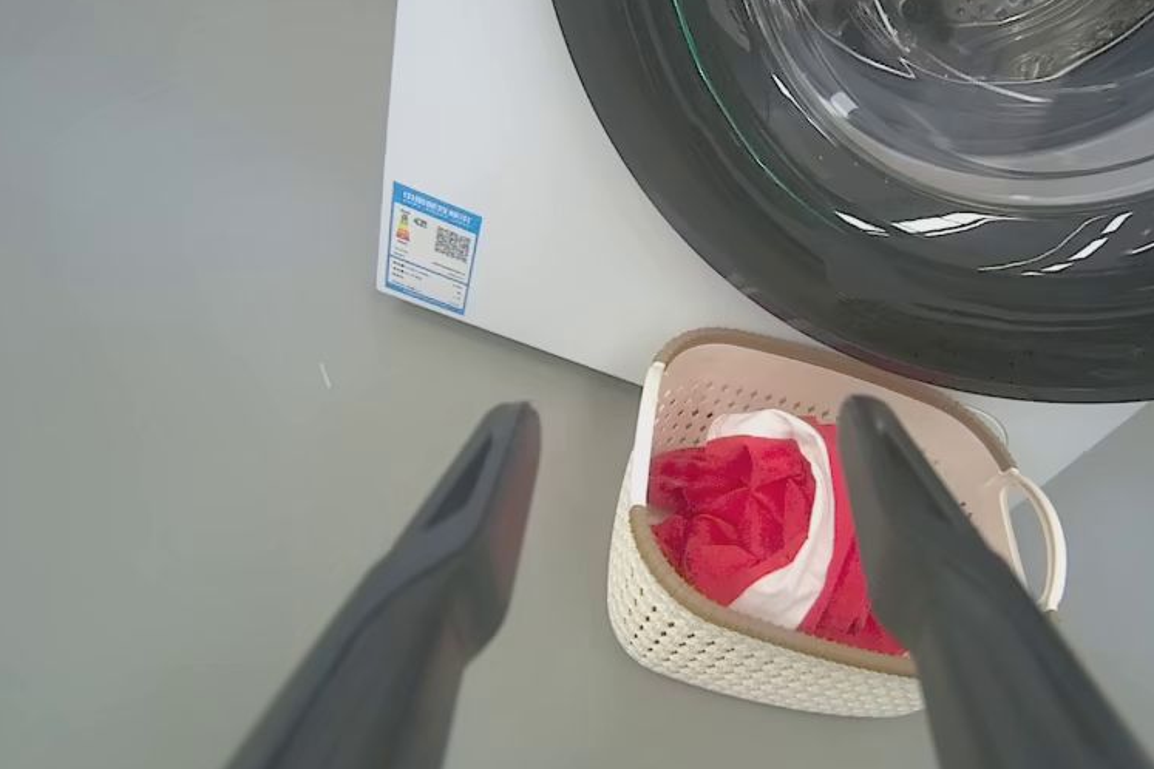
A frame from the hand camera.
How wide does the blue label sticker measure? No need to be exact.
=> around 71 mm
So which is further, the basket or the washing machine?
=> the basket
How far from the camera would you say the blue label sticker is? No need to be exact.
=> around 559 mm
